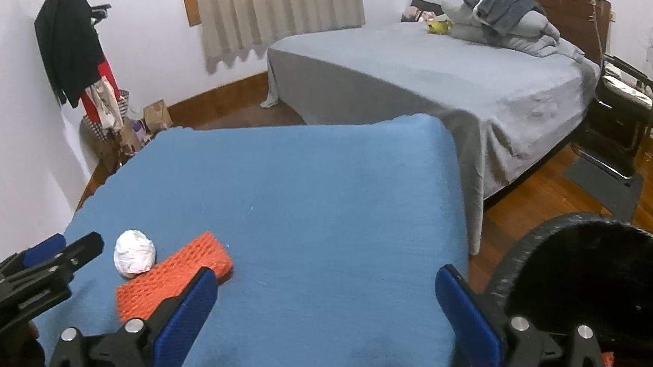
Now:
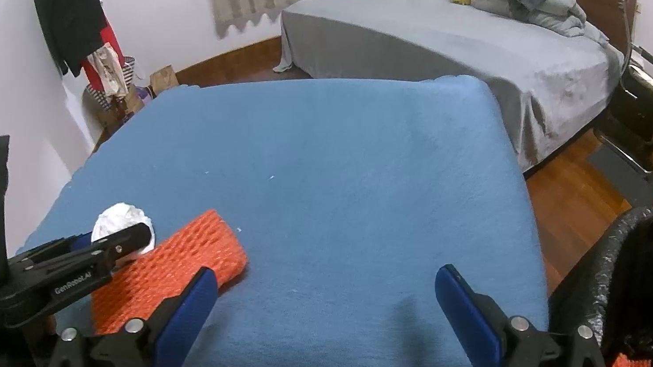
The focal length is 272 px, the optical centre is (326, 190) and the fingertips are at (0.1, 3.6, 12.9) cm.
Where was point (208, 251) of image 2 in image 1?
[206, 259]
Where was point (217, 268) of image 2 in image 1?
[214, 268]
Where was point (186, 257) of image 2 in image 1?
[190, 264]
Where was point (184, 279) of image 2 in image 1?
[185, 281]
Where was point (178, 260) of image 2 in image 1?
[185, 266]
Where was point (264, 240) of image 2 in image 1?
[248, 253]
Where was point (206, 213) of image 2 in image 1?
[205, 234]
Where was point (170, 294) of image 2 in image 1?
[170, 295]
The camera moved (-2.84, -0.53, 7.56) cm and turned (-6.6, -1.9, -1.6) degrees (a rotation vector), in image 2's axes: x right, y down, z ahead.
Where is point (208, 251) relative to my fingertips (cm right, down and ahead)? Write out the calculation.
Match in image 1: (206, 259)
Lens distortion: too large to triangulate
Depth ≈ 16.1 cm
Right of the camera ≈ -7.6 cm
Down from the camera ≈ 4.0 cm
Offset = (right, down, depth) − fingertips = (-7.6, 4.0, 16.1) − (0.1, 3.6, 12.9) = (-7.7, 0.4, 3.2) cm
Between the fingers? no
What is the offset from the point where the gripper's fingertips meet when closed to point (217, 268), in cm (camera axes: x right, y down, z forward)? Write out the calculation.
Match in image 1: (214, 268)
Lens distortion: too large to triangulate
Depth ≈ 15.0 cm
Right of the camera ≈ -6.5 cm
Down from the camera ≈ 4.7 cm
Offset = (right, down, depth) − fingertips = (-6.5, 4.7, 15.0) − (0.1, 3.6, 12.9) = (-6.6, 1.1, 2.1) cm
Between the fingers? no
